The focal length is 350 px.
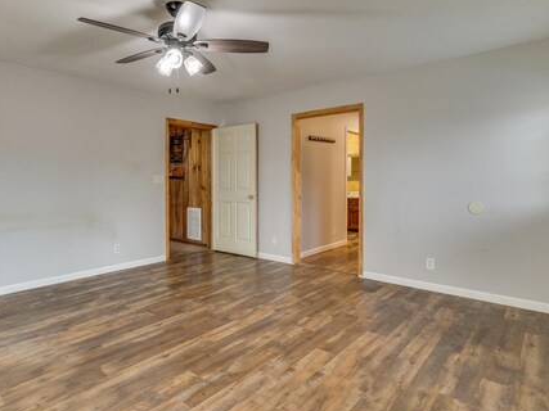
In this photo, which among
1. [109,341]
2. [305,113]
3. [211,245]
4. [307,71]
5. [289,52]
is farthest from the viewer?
[211,245]

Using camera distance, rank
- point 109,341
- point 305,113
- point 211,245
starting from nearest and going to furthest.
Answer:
point 109,341, point 305,113, point 211,245

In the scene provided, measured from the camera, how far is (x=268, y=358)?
2.38 m

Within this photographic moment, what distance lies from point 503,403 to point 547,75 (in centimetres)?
278

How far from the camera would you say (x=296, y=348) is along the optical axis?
2.53 metres

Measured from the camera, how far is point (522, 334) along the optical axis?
2922 mm

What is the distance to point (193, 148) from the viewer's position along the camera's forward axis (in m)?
6.39

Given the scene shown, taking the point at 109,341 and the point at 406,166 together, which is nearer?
the point at 109,341

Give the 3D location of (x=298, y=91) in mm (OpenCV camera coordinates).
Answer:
(316, -1581, 4765)

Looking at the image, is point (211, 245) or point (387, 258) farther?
point (211, 245)

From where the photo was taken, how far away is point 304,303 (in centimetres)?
342

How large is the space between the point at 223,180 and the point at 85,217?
2212 millimetres

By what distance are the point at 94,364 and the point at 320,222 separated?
4.09 meters

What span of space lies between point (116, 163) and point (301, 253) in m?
2.91

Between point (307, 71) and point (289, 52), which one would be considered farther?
point (307, 71)

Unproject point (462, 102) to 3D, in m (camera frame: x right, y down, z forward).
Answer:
(1.88, -1.06, 3.66)

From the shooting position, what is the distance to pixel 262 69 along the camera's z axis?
151 inches

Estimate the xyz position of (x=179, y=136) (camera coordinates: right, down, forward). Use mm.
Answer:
(-1881, -1354, 6570)

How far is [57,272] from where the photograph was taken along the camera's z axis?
3850mm

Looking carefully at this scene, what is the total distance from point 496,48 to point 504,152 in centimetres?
98

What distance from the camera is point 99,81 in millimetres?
4056

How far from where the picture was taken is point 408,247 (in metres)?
4.08

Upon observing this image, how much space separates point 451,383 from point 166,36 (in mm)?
2931
